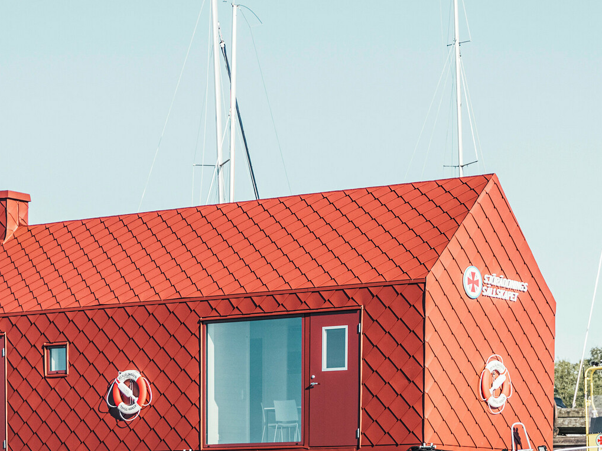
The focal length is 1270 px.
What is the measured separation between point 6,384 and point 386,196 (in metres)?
8.63

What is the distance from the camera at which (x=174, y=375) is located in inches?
930

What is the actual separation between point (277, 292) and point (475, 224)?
3813 mm

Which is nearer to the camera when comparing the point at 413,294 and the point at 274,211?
the point at 413,294

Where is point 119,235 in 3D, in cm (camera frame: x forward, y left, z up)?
(2673, 376, -21)

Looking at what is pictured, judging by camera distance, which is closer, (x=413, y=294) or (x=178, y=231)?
(x=413, y=294)

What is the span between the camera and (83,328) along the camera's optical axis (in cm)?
2488

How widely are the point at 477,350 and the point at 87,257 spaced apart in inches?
341

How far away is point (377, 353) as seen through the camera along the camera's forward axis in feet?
70.3

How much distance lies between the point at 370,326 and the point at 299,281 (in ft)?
5.83

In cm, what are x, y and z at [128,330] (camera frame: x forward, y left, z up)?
(2430, 325, -200)

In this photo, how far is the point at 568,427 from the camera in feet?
92.1

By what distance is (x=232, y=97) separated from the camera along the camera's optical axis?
35.6 metres

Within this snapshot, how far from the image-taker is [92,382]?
2470 cm

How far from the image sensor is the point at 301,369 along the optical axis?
22.5 meters

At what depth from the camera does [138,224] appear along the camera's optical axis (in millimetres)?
26765

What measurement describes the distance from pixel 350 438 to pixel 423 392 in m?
1.60

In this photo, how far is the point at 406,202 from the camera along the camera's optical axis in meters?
23.5

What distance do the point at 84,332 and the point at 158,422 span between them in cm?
247

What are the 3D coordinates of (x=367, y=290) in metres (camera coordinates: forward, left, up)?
(21.67, -1.14, -1.12)

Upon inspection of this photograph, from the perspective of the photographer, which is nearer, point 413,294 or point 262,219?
point 413,294
